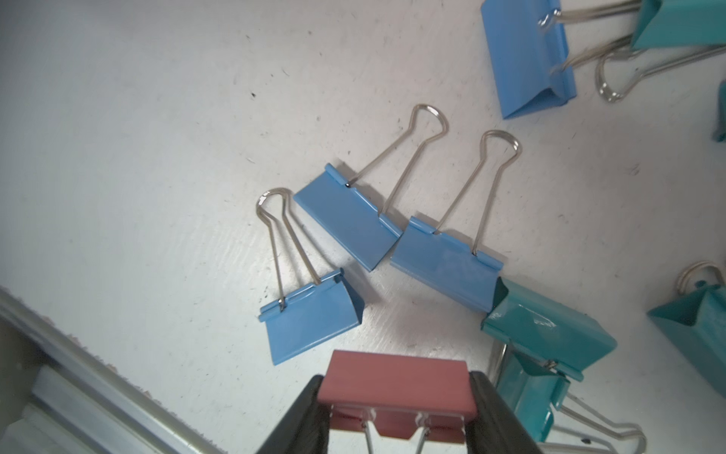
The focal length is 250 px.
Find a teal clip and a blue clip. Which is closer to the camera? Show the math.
Teal clip: pixel (674, 22), depth: about 9.7 cm
Blue clip: pixel (359, 224), depth: about 12.0 cm
Comparison: 9.7 < 12.0
Answer: teal clip
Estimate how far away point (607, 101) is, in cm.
11.6
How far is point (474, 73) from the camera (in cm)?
12.1
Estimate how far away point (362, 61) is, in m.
0.127
